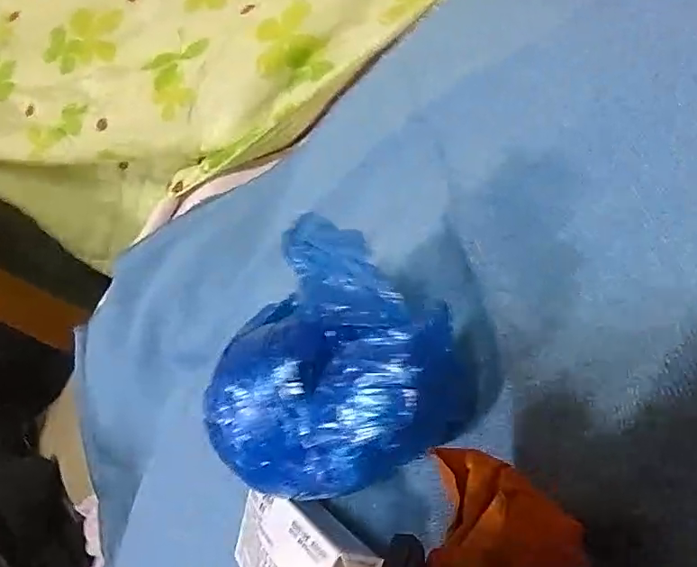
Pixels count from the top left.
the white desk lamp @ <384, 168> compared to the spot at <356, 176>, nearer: not in the image
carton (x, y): <294, 562>
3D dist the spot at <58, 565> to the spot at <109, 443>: 0.21 meters
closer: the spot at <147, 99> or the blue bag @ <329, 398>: the blue bag @ <329, 398>
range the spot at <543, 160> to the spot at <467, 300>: 0.06 meters
